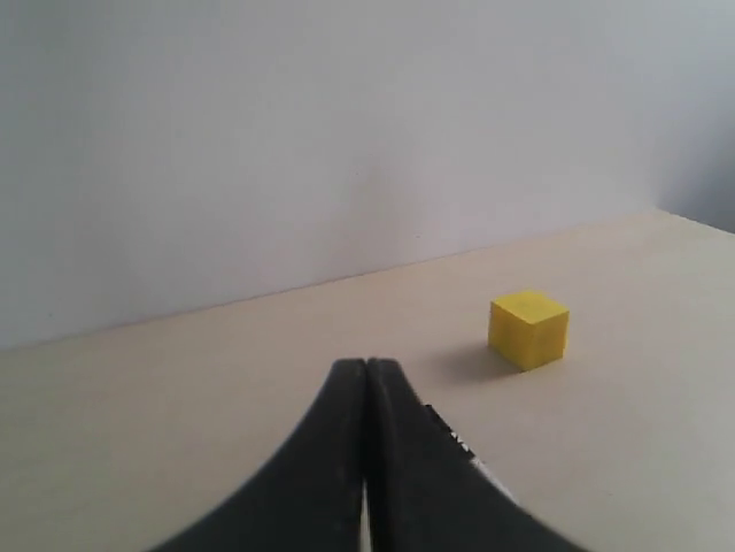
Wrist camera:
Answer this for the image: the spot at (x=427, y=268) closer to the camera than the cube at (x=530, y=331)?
No
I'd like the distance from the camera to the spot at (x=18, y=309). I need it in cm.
64.7 cm
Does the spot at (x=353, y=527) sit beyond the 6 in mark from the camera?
No
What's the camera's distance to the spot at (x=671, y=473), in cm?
48.1 cm
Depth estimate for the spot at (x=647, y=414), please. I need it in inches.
21.6 in
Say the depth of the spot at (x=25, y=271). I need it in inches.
25.0 in
